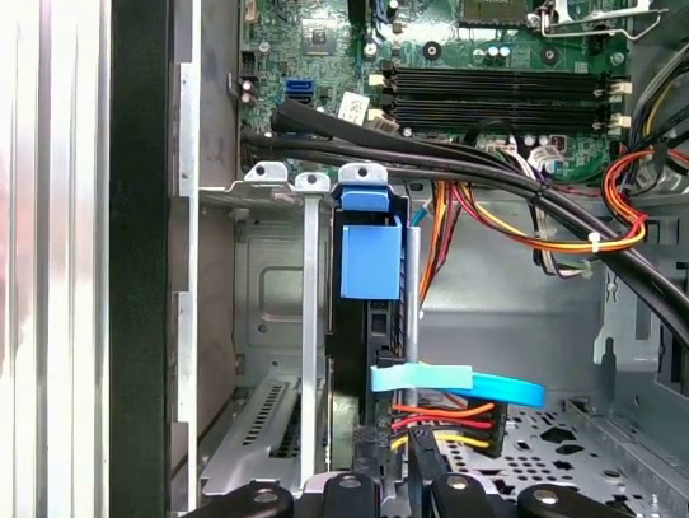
The estimated depth of the point at (193, 103) from the camera is 16.8cm.
Measured from the camera, the point at (247, 323) is 33.5cm away.
The point at (188, 136) and the point at (239, 214) differ in depth, and the closer of them is the point at (188, 136).
The point at (150, 140) has a depth from the camera of 16.2cm.
From the look of it, the point at (247, 325) is 33.5cm from the camera.
The point at (633, 149) lies at roughly 29.1cm from the camera.
Taking depth into account, the point at (188, 136) and the point at (247, 323) are 18.7cm apart.
